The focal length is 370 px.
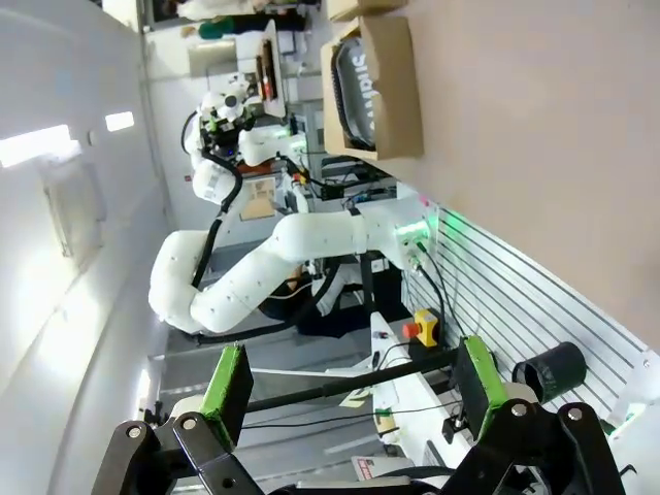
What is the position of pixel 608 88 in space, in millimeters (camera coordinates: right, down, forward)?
(238, -142, 236)

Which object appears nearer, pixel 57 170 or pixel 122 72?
pixel 57 170

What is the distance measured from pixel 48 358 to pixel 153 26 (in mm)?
5562

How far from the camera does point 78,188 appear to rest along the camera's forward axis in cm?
260.2

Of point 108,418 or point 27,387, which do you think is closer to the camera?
point 27,387

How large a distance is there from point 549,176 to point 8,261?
2.418 meters

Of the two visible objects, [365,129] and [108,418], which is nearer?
[365,129]

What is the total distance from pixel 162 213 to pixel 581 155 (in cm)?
581.7

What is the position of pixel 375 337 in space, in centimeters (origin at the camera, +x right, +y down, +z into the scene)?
(14.5, 26.4, 117.5)

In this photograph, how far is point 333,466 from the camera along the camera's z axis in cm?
267.3

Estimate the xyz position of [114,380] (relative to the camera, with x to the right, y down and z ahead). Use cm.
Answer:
(-183.4, 106.8, 272.7)

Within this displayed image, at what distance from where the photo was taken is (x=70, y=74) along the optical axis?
2525 millimetres

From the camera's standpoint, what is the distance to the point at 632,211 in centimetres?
24.7

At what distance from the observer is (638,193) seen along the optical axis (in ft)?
0.772

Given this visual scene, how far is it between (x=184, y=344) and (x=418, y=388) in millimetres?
3841

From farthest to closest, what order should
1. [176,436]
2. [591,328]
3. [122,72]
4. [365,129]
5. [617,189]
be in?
[122,72] → [365,129] → [591,328] → [617,189] → [176,436]

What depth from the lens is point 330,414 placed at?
3.226 meters

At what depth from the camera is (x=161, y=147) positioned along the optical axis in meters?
5.513

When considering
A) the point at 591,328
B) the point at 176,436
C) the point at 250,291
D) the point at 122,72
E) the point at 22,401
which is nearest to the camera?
the point at 176,436

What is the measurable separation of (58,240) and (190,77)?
425.4 cm

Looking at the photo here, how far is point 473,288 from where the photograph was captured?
78.7 centimetres

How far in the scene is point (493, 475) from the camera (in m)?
0.072

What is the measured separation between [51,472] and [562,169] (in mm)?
2590
